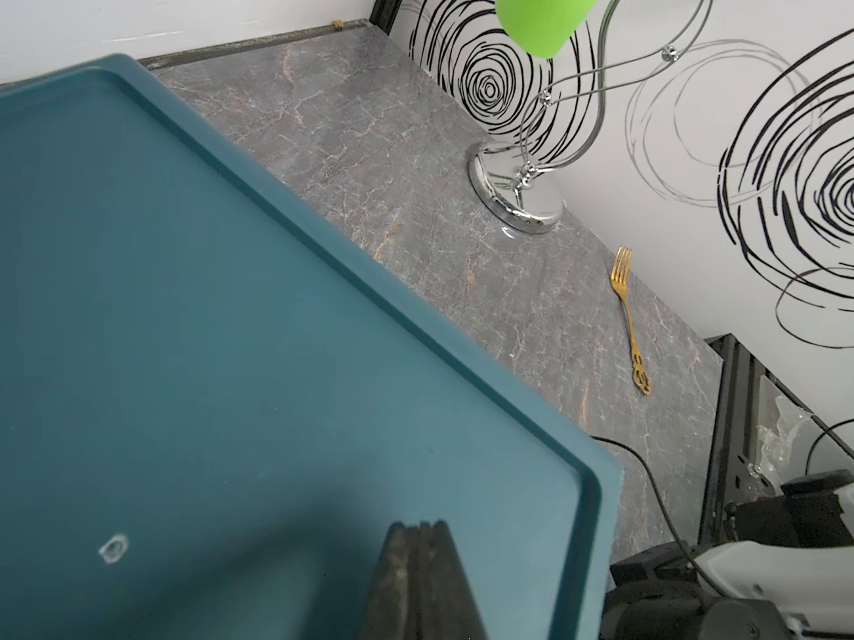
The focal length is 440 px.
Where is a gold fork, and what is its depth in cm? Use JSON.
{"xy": [619, 277], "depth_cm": 61.6}
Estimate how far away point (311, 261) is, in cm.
13.3
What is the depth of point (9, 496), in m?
0.082
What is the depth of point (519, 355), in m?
0.465
